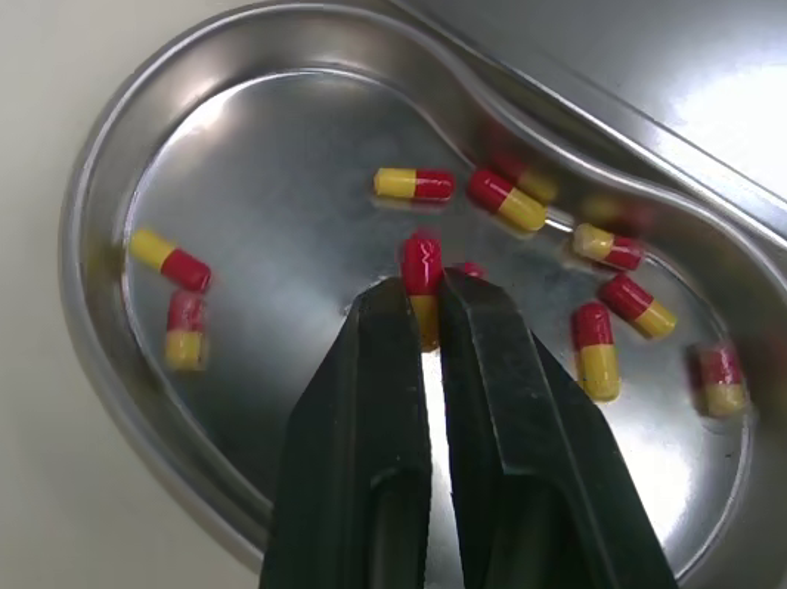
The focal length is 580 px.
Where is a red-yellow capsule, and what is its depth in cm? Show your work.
Pixel: (622, 253)
Edge pixels: (574, 236), (641, 259)
Size in pixels = √((641 − 574)² + (259 − 236)²) = 71 px
True size ≈ 1.7 cm
Distance from the camera = focal length × true size / size in pixels = 580 × 1.7 / 71 = 13.9 cm
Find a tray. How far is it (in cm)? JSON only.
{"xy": [244, 143], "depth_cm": 15.4}
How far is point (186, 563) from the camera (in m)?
0.12
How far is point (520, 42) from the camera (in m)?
0.15
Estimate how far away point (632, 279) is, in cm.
14.7
